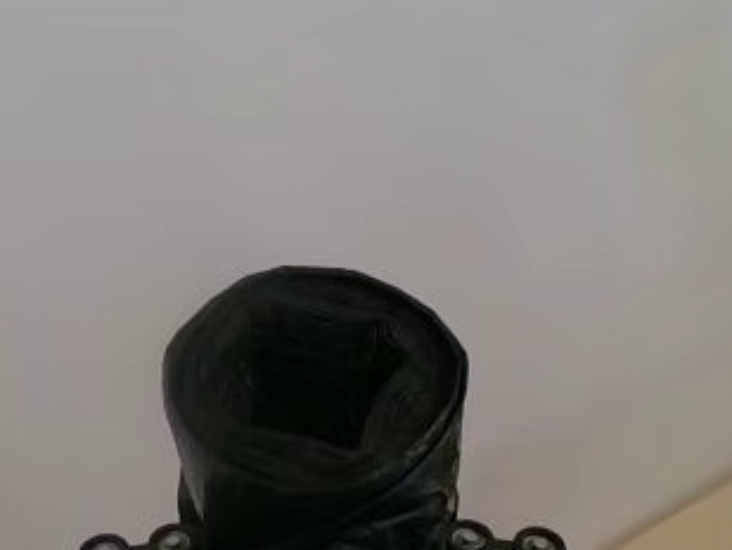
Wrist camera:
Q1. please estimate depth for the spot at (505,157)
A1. 14.8 in

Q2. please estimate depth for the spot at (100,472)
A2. 11.6 in

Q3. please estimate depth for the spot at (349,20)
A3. 12.2 in

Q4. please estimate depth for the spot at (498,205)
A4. 14.9 in

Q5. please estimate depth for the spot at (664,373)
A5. 19.9 in

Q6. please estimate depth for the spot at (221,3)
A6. 11.0 in

